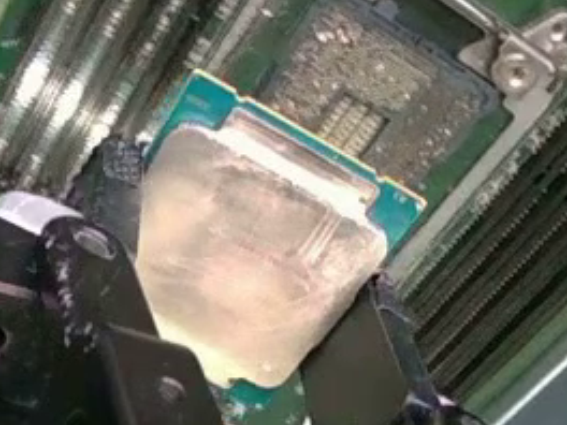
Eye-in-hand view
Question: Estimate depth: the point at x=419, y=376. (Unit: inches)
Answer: 5.2 inches.

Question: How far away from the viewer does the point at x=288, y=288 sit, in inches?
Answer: 5.8 inches.

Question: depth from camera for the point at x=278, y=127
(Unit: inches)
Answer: 5.5 inches.

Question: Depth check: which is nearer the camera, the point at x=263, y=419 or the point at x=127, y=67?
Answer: The point at x=127, y=67.

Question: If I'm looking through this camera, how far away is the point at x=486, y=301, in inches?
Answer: 9.6 inches.

